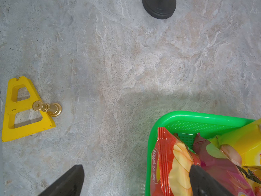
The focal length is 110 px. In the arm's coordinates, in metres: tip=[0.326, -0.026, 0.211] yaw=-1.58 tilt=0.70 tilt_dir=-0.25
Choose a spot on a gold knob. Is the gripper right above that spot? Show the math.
Gold knob: pixel (48, 108)
Where the gripper would land: (122, 142)
Offset right in the image ≈ -0.154 m
Offset up in the image ≈ 0.071 m
Image right, in the arm's axes = (cos(yaw), sin(yaw)) = (cos(-1.58), sin(-1.58)) = (-0.009, -1.000)
Image up, in the arm's axes = (-sin(yaw), cos(yaw)) = (1.000, -0.009)
Move = offset right * image right + offset up * image up = -0.154 * (-0.009, -1.000) + 0.071 * (1.000, -0.009) = (0.072, 0.153) m
Goal = tip + move = (0.326, -0.026) + (0.072, 0.153) = (0.398, 0.127) m
Distance to move = sqrt(0.072^2 + 0.153^2) = 0.169 m
Lined up (within 0.02 m)? 0.169 >= 0.02, so no
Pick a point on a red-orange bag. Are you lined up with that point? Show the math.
Red-orange bag: pixel (172, 165)
Where the gripper would land: (122, 142)
Offset right in the image ≈ 0.049 m
Offset up in the image ≈ -0.010 m
Image right, in the arm's axes = (cos(yaw), sin(yaw)) = (cos(-1.58), sin(-1.58)) = (-0.009, -1.000)
Image up, in the arm's axes = (-sin(yaw), cos(yaw)) = (1.000, -0.009)
Move = offset right * image right + offset up * image up = 0.049 * (-0.009, -1.000) + (-0.010) * (1.000, -0.009) = (-0.010, -0.049) m
Goal = tip + move = (0.326, -0.026) + (-0.010, -0.049) = (0.316, -0.075) m
Distance to move = sqrt((-0.010)^2 + (-0.049)^2) = 0.050 m
Lined up (within 0.02 m)? 0.050 >= 0.02, so no
